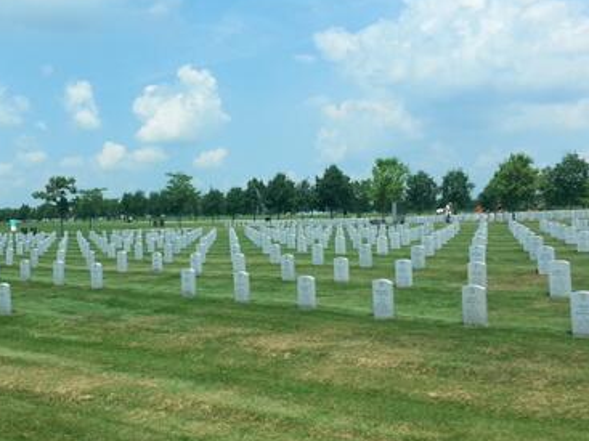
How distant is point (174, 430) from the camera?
7743 millimetres

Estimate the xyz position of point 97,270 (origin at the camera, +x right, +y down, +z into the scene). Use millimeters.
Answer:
(-5314, 1343, 20323)

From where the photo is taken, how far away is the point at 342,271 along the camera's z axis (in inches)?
747

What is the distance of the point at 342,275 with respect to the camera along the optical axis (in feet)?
62.3

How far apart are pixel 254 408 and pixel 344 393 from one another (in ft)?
3.72

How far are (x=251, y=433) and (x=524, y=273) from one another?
43.6ft

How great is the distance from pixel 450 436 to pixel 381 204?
67.8 meters

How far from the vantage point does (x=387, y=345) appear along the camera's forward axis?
1106 centimetres

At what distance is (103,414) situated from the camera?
27.5 ft

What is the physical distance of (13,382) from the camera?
396 inches

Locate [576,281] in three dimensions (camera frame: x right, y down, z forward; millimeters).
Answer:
(6249, 1363, 17345)

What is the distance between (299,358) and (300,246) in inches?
768

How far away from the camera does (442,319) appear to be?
13.2 m

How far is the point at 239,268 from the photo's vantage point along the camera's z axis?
70.4ft

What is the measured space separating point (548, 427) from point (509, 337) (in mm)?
3710

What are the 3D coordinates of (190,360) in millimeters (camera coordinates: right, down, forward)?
(-1518, 2034, 11021)

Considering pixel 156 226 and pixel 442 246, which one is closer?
pixel 442 246

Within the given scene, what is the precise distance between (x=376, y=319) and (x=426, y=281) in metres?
5.83

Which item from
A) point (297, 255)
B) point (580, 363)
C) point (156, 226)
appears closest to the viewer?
point (580, 363)

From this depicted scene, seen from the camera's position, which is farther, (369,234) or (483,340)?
(369,234)

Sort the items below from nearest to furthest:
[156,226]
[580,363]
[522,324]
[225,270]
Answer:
[580,363] → [522,324] → [225,270] → [156,226]

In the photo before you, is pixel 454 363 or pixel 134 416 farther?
pixel 454 363

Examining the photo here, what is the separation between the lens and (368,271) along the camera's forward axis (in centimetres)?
2137
